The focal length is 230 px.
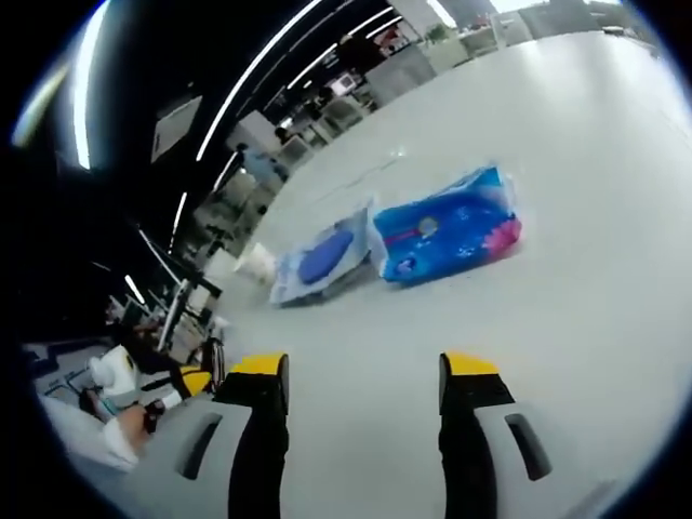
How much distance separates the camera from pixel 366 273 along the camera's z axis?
25.3 cm

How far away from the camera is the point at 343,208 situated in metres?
0.403

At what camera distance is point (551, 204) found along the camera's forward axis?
136mm

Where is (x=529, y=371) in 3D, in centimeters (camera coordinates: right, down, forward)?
(10.0, 6.9, 9.3)

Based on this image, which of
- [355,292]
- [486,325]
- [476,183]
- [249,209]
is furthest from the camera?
[249,209]

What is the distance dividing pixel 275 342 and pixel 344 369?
0.150m

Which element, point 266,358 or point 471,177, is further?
point 471,177

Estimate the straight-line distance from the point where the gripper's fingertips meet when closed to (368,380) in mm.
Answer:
62

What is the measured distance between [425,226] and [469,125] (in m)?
0.223

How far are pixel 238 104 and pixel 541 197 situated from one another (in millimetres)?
5371

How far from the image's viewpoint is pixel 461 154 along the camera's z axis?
263 millimetres

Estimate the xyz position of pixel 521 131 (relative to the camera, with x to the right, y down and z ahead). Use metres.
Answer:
(0.206, -0.155, 0.204)

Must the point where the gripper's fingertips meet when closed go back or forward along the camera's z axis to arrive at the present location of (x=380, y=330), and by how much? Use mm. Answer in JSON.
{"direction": "forward", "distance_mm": 64}

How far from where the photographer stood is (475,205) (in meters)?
0.179

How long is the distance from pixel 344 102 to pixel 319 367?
2.802 metres

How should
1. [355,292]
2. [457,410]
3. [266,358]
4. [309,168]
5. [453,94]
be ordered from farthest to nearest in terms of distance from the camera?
[309,168] → [453,94] → [355,292] → [266,358] → [457,410]

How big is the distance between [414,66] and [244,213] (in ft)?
14.244

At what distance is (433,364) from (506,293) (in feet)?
0.235

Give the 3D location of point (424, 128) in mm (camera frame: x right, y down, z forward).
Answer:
(131, -249, 393)

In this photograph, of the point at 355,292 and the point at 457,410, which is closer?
the point at 457,410

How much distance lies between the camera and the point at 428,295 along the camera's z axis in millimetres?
179

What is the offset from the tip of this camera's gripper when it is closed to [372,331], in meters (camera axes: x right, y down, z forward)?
(0.001, 0.014, 0.069)

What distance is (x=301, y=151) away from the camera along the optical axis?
2793 mm

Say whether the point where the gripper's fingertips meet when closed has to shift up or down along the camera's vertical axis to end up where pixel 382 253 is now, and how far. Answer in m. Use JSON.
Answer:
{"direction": "up", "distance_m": 0.055}

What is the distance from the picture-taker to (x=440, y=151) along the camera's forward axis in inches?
11.80

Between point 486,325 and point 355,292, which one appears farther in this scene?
point 355,292

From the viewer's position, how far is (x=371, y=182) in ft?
1.282
